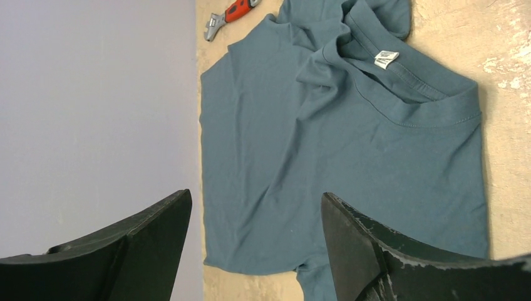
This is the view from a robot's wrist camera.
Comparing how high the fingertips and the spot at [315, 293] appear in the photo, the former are higher.
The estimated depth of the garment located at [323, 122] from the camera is 14.9 inches.
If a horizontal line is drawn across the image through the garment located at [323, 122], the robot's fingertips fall below it.
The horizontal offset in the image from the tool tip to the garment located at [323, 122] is 3.3 inches to the right.
